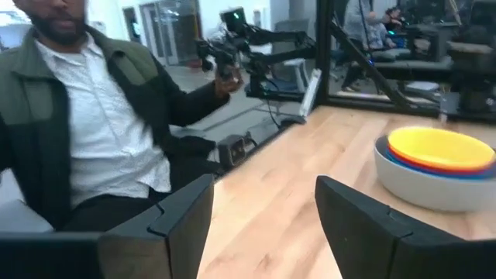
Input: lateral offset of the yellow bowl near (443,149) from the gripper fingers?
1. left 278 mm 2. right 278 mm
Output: 2.
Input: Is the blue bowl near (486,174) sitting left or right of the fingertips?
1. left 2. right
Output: 2.
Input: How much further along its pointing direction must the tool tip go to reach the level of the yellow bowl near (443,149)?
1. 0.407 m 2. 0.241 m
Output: 2.
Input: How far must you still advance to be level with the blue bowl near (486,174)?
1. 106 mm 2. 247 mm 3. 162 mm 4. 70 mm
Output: 3.
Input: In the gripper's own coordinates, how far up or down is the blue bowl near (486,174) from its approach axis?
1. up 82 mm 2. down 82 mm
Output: 2.
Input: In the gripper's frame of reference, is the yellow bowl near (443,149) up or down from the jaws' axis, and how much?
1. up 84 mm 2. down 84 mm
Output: 2.
